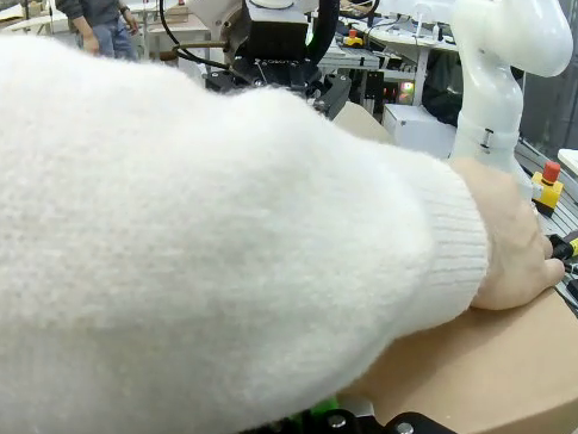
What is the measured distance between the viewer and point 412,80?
95.93 inches

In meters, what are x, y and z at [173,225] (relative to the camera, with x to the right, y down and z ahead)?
(-0.020, 0.001, 0.072)

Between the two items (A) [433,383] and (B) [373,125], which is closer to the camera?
(A) [433,383]

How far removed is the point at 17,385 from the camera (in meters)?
0.060

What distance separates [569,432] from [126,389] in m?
0.232

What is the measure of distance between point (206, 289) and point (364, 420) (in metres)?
0.064

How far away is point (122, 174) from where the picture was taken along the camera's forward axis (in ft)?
0.235

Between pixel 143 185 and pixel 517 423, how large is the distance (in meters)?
0.172

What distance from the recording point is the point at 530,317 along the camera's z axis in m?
0.198

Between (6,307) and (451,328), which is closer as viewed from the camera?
(6,307)

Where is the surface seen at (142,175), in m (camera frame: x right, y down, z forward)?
(-0.026, -0.007, 0.073)

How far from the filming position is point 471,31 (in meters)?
0.630

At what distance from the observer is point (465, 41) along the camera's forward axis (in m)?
0.646

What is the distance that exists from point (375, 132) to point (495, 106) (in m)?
0.209

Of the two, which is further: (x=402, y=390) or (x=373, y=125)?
(x=373, y=125)

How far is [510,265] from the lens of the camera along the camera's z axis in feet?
0.624

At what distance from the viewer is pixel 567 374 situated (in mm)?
166

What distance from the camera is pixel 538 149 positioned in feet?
10.788

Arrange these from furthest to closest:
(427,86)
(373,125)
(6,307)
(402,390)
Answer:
(427,86) → (373,125) → (402,390) → (6,307)

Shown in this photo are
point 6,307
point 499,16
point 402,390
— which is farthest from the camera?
point 499,16

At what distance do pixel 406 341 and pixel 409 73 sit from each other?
101.48 inches

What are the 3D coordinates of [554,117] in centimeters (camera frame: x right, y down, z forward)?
(220.5, -85.2, 305.7)

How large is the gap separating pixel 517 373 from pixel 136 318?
0.172m
